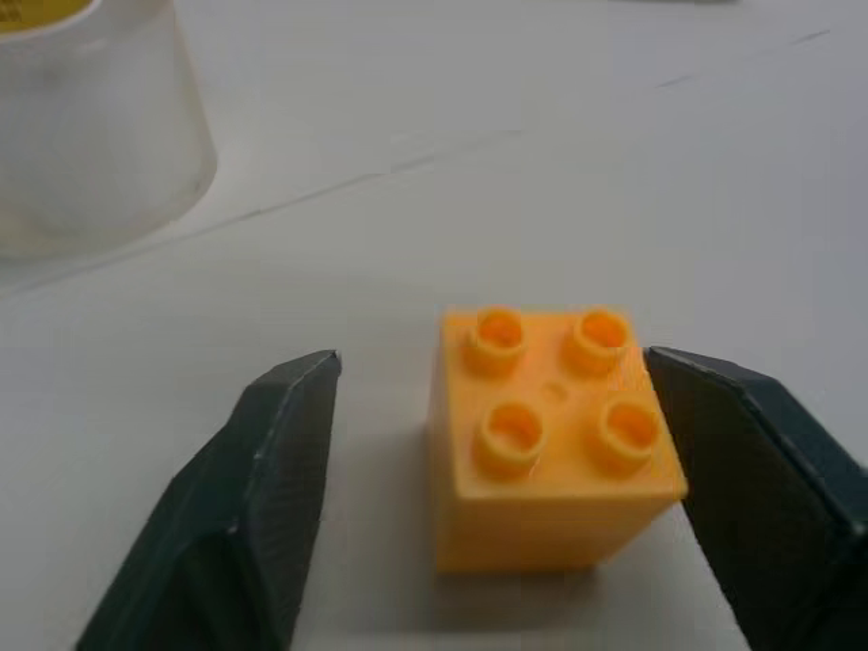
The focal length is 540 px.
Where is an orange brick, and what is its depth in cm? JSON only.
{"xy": [555, 437], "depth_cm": 7.6}
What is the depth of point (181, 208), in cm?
15.1
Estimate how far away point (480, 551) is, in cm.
8.8
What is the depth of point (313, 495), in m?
0.08
